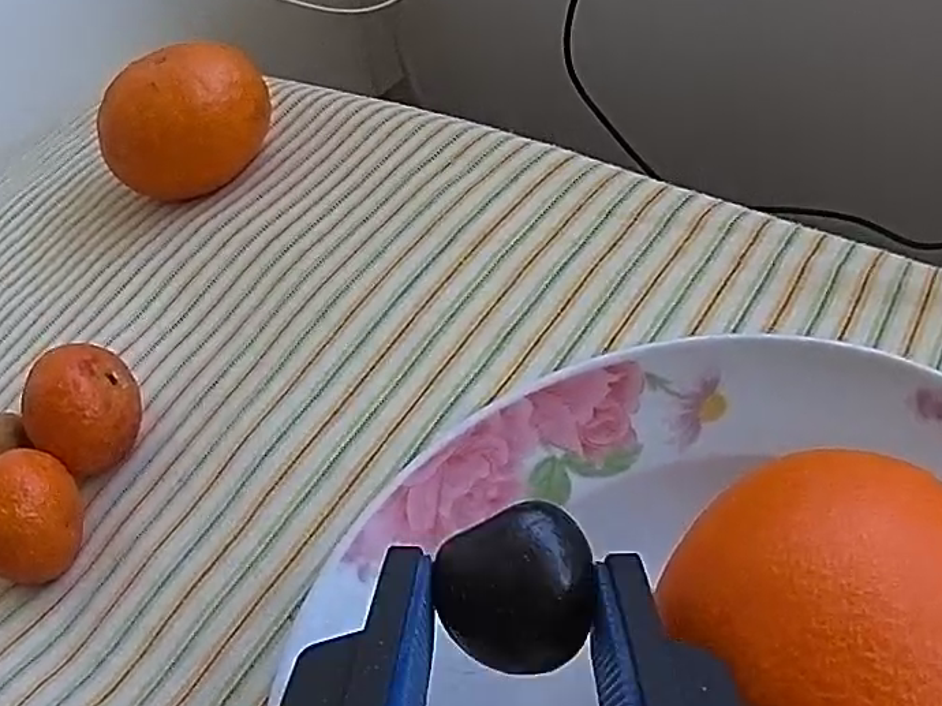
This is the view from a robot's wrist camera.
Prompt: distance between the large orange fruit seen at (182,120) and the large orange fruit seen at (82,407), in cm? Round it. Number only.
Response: 12

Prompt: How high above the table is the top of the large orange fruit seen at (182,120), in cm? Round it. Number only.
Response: 5

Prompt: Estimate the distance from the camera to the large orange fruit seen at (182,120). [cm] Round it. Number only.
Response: 29

